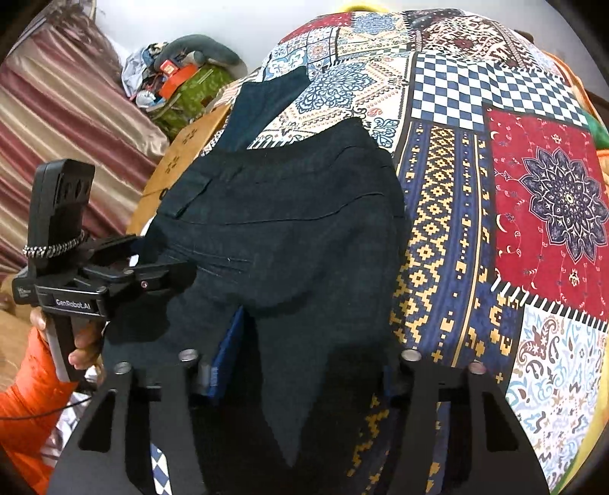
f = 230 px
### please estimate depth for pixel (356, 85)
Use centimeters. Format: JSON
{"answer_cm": 23.3}

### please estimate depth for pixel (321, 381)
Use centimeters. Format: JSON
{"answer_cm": 9.3}

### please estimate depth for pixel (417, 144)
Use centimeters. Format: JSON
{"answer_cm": 18.3}

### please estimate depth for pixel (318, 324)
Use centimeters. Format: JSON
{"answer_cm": 10.9}

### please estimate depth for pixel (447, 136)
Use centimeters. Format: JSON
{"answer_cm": 17.6}

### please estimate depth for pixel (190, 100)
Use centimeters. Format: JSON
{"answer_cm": 113.0}

